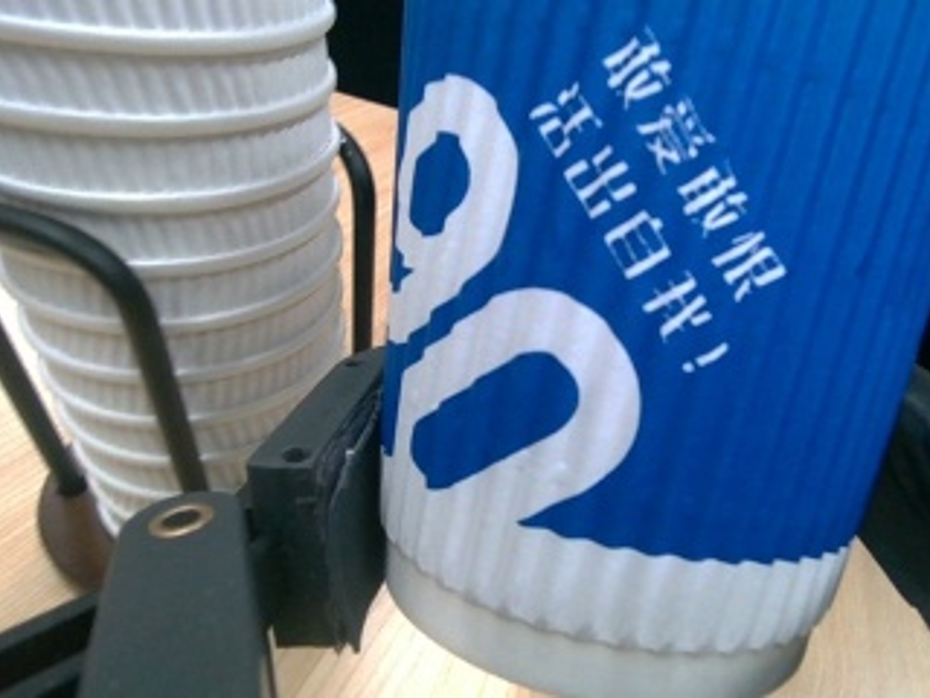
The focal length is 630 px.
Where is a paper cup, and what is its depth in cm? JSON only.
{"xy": [684, 181], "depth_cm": 5.3}
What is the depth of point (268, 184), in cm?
13.4
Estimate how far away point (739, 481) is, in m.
0.06
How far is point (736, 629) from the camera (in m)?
0.07
